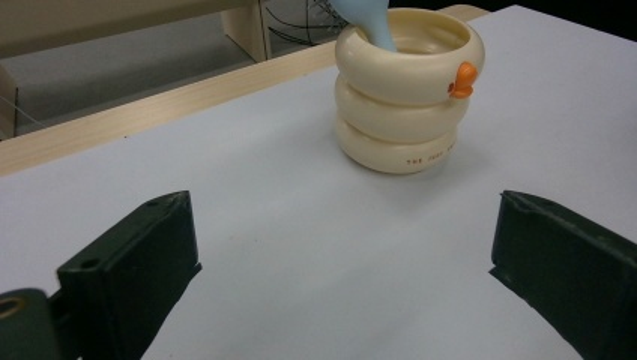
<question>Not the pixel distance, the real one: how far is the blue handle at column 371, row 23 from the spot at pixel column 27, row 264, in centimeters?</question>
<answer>28.2</answer>
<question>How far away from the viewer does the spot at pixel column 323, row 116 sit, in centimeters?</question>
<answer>32.9</answer>
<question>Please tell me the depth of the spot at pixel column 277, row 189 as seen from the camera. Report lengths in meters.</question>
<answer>0.259</answer>
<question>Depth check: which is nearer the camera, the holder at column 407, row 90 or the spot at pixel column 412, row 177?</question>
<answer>holder at column 407, row 90</answer>
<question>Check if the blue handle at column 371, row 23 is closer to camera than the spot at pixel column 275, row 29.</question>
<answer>Yes</answer>
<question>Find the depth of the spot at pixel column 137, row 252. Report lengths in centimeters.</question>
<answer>6.8</answer>
